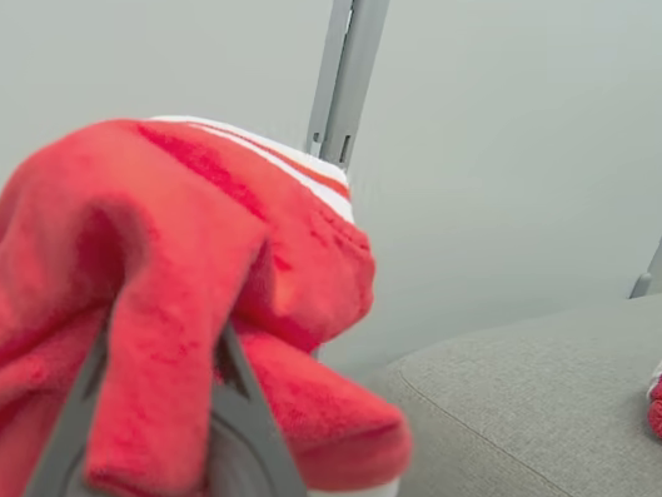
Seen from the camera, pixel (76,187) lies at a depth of 87 mm.
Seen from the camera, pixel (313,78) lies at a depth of 743 mm.
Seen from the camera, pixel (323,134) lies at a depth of 793 mm.
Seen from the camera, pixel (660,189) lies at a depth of 1398 mm.
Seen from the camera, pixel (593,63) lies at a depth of 1085 mm.
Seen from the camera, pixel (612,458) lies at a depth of 523 mm.
